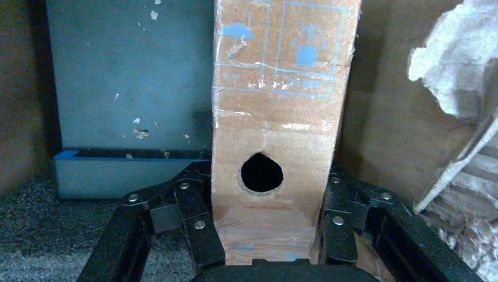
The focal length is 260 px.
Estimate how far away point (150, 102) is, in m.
0.21
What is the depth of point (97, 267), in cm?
7.3
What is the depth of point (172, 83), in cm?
20.5
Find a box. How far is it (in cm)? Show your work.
Pixel: (276, 117)
Edge pixels: (213, 129), (337, 133)
Apparent span = √((337 - 213)² + (133 - 129)²) = 124 px
True span ≈ 5.1 cm
Distance from the camera = focal length × true span / apparent span = 260 × 5.1 / 124 = 10.7 cm
